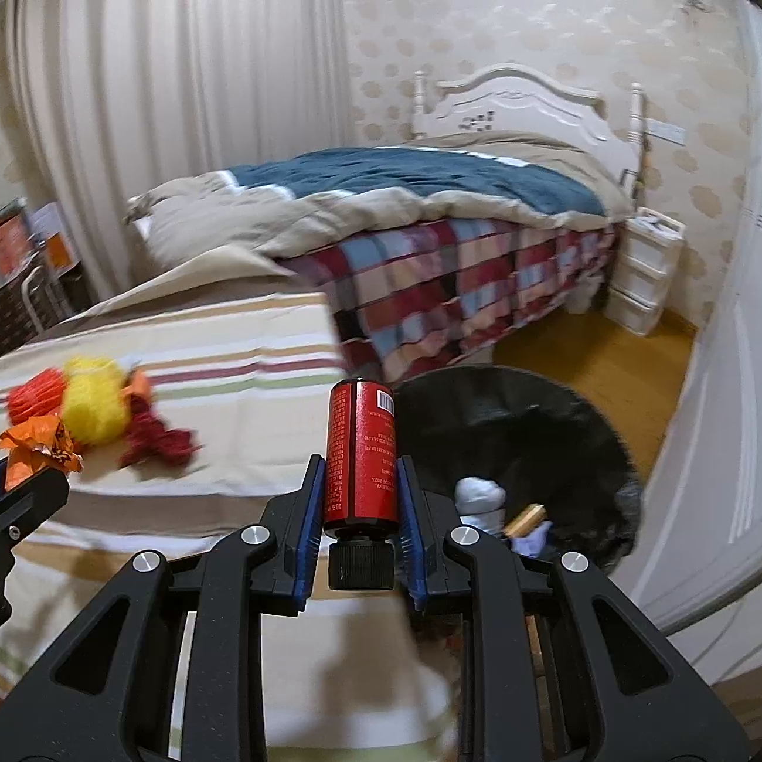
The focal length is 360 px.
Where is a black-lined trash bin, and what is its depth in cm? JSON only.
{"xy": [512, 427], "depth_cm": 37.2}
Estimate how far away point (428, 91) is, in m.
1.926
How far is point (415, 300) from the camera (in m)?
0.674
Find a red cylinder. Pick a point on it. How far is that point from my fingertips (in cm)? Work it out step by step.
Where the fingertips would meet: pixel (365, 478), depth: about 12.9 cm
Red cylinder: pixel (359, 517), depth: about 9.7 cm
Forward = object depth - fingertip depth = 9.7 - 12.9 = -3.2 cm
Right of the fingertips: about -0.2 cm
Down from the fingertips: about 0.3 cm
Total distance = sqrt(forward^2 + right^2 + down^2) = sqrt((-3.2)^2 + (-0.2)^2 + 0.3^2) = 3.2 cm
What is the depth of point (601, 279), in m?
1.392
